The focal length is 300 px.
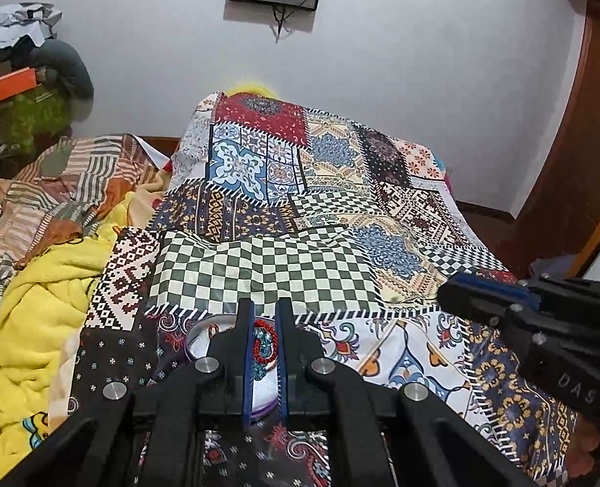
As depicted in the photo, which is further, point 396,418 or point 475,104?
point 475,104

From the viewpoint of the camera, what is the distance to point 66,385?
8.11 inches

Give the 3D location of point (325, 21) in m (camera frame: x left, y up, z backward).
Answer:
(-0.152, 1.030, -1.115)

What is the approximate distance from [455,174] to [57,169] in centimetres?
211.0

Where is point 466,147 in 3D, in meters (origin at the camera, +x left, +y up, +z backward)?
(-1.080, 0.592, -1.630)

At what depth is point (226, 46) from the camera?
115.5cm

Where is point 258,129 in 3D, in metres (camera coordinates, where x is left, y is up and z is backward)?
(0.093, 0.262, -0.652)

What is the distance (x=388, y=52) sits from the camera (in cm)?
123.7

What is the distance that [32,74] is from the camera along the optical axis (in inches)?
28.46

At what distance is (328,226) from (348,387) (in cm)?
40.6

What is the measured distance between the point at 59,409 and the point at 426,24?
182.1 centimetres

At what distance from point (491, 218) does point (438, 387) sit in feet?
7.269

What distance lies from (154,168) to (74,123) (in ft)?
3.341

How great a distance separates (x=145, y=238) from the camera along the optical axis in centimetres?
35.8

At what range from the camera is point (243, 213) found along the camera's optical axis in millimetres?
526

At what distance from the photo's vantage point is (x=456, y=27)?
112.2 centimetres

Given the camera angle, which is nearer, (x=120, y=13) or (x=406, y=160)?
(x=406, y=160)

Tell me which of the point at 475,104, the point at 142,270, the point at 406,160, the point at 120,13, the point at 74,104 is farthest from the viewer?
the point at 475,104

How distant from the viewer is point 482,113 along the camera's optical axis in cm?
147.2

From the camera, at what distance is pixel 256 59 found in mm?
1216

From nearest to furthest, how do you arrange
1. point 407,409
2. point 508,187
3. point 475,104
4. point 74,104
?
point 407,409, point 74,104, point 475,104, point 508,187

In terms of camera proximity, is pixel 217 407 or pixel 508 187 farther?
pixel 508 187

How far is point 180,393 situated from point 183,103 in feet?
5.095
